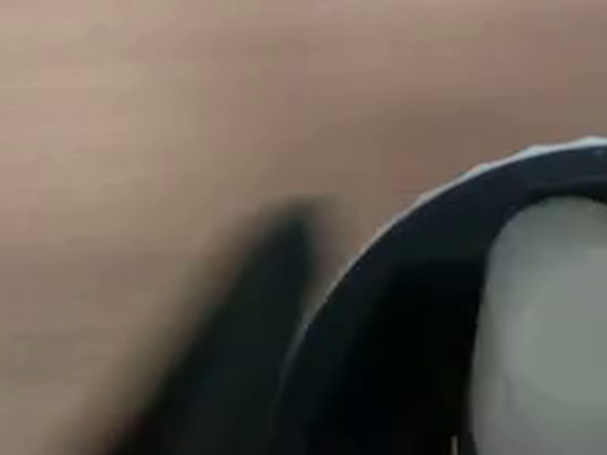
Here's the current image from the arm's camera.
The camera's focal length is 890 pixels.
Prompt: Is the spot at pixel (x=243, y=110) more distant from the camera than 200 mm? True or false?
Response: true

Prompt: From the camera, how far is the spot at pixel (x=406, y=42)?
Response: 417 mm

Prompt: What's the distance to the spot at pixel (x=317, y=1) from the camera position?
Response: 441 mm

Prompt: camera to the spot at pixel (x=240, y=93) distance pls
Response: 427 mm

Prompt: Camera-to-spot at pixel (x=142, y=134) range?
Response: 428 mm

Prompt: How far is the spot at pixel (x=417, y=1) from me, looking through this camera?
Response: 427 mm

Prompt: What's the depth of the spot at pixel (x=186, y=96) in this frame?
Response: 432 mm

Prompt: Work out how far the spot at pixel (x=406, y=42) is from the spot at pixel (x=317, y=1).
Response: 52 mm

